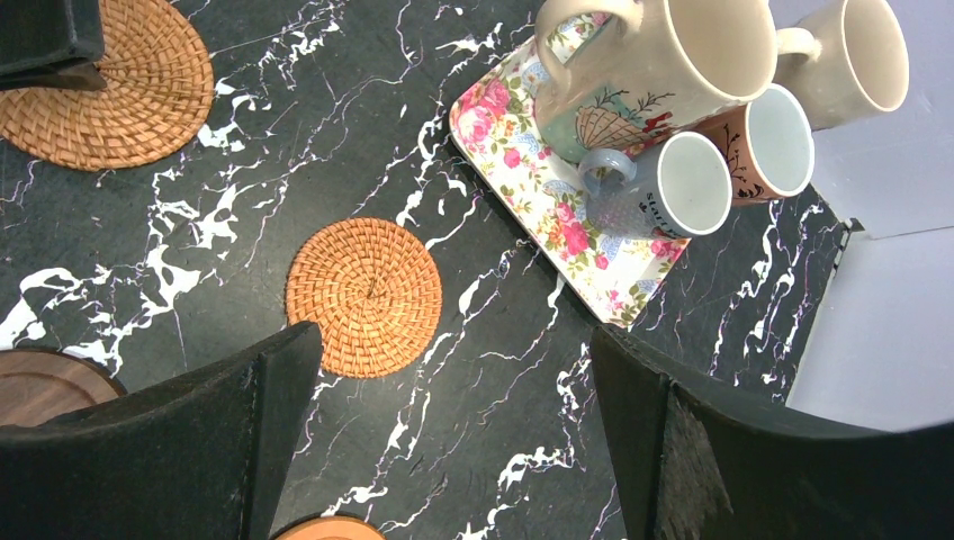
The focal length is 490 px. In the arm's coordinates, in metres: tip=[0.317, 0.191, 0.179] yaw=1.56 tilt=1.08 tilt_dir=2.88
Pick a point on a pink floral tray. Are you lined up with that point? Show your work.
Pink floral tray: at (614, 269)
Going straight down, the gripper lands at: (346, 341)
Error right in the image ≈ 0.212 m
Error up in the image ≈ 0.059 m
Image right, in the arm's axes = (cos(yaw), sin(yaw)) = (cos(1.56), sin(1.56)) = (0.011, 1.000)
Image up, in the arm's axes = (-sin(yaw), cos(yaw)) = (-1.000, 0.011)
Move = error right × image right + error up × image up = 0.212 × (0.011, 1.000) + 0.059 × (-1.000, 0.011) = (-0.057, 0.213) m
Target = tip + move = (0.317, 0.191) + (-0.057, 0.213) = (0.260, 0.404) m
Length of the move = √((-0.057)² + 0.213²) = 0.220 m
Lined up (within 0.02 m)? 0.220 ≥ 0.02, so no
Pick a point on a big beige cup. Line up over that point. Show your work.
Big beige cup: at (843, 50)
Going straight down, the gripper lands at: (346, 341)
Error right in the image ≈ 0.295 m
Error up in the image ≈ 0.193 m
Image right, in the arm's axes = (cos(yaw), sin(yaw)) = (cos(1.56), sin(1.56)) = (0.011, 1.000)
Image up, in the arm's axes = (-sin(yaw), cos(yaw)) = (-1.000, 0.011)
Move = error right × image right + error up × image up = 0.295 × (0.011, 1.000) + 0.193 × (-1.000, 0.011) = (-0.190, 0.297) m
Target = tip + move = (0.317, 0.191) + (-0.190, 0.297) = (0.127, 0.488) m
Length of the move = √((-0.190)² + 0.297²) = 0.353 m
Lined up before the move (within 0.02 m)? 0.353 ≥ 0.02, so no
